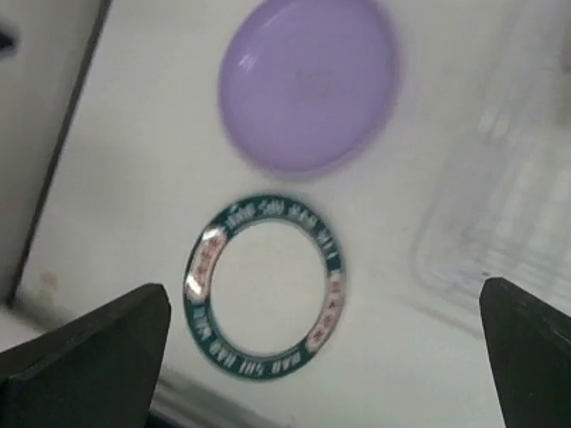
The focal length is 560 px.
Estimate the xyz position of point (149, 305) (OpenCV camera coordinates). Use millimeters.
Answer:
(-32, 22, 137)

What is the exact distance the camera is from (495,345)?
0.131 metres

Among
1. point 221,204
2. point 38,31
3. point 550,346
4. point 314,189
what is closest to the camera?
point 550,346

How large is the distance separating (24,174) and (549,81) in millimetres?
668

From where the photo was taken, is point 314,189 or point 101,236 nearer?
point 314,189

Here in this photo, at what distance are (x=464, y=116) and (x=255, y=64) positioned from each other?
0.745 ft

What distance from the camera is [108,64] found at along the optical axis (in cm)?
70.2

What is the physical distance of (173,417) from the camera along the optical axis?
1.915 feet

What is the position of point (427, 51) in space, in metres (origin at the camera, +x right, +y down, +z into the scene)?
(0.132, -0.151, 0.507)

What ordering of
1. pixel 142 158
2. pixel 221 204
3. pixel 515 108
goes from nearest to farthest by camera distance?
pixel 515 108, pixel 221 204, pixel 142 158

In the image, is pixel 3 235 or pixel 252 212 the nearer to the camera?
pixel 252 212

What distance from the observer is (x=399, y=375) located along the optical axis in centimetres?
47.9

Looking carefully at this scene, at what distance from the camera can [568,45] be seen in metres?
0.448

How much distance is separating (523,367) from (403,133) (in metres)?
0.417

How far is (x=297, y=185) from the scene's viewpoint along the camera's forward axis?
1.813ft

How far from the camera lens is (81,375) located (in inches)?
4.10

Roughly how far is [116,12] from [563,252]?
583 millimetres

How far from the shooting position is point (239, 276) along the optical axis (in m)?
0.569

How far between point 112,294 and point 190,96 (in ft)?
0.779

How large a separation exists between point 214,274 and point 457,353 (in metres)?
0.256

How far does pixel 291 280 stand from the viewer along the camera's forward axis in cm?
54.0

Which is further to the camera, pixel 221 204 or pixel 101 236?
pixel 101 236

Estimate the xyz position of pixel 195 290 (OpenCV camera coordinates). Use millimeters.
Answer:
(-92, 79, 592)
